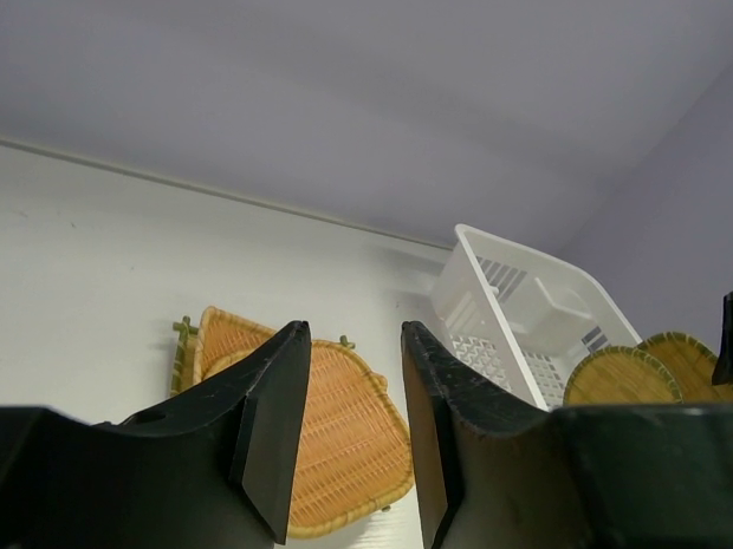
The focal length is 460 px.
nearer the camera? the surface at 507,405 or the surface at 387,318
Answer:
The surface at 507,405 is nearer the lens.
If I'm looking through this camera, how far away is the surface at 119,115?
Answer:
Estimated at 67.4 centimeters.
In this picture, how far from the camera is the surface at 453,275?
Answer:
I'd say 71.8 centimeters.
